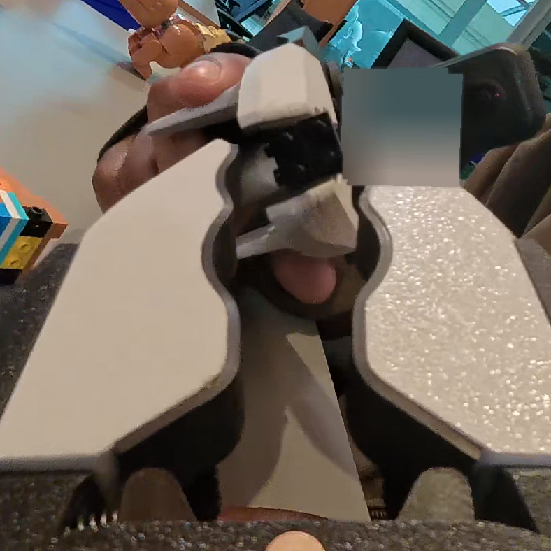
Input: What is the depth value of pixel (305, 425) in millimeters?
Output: 286
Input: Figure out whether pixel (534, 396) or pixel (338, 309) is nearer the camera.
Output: pixel (534, 396)
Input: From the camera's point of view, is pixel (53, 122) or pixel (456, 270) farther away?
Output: pixel (53, 122)
